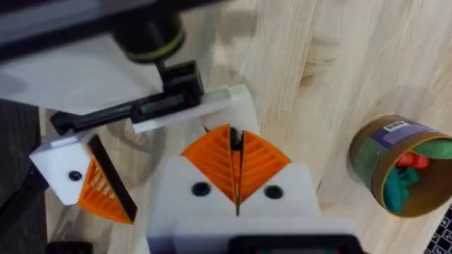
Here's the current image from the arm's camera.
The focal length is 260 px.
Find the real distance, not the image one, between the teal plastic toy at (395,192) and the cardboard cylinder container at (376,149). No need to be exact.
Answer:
7 centimetres
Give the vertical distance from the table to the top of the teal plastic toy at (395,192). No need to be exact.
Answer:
11 centimetres
